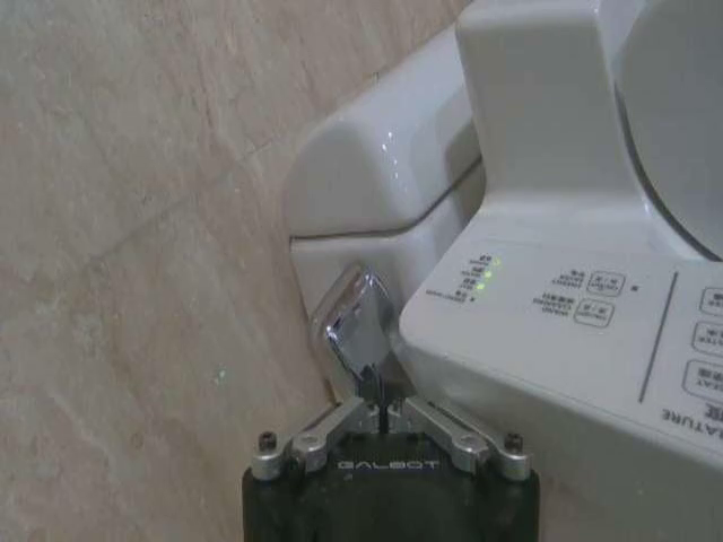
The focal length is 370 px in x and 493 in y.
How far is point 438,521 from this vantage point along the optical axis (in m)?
0.107

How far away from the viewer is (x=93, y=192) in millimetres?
270

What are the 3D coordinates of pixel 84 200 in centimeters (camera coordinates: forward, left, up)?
(26.6, 20.5, 4.1)

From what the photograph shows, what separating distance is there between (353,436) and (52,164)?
0.892ft

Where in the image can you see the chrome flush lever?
(359,333)

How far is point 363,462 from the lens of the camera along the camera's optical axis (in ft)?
0.412

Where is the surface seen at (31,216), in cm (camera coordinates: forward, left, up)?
(25.3, 23.2, 3.1)

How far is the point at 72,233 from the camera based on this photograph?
0.260 metres

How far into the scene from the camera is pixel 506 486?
0.377 feet

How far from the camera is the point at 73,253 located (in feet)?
0.853

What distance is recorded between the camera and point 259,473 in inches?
4.49

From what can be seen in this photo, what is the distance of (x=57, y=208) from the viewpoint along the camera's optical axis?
10.18 inches
